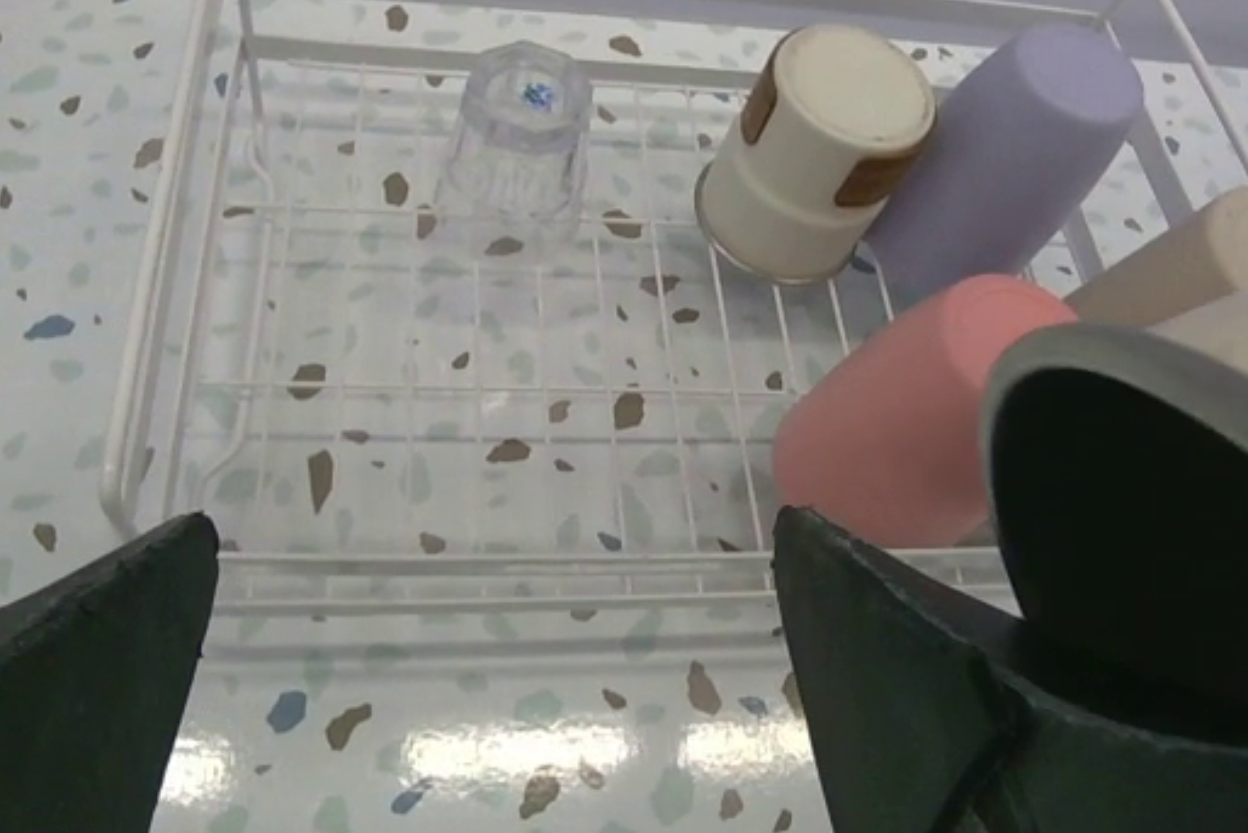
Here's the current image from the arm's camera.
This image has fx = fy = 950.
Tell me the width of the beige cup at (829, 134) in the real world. 6.5 centimeters.
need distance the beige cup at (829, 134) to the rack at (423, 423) 19.9 centimeters.
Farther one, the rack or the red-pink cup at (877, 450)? The rack.
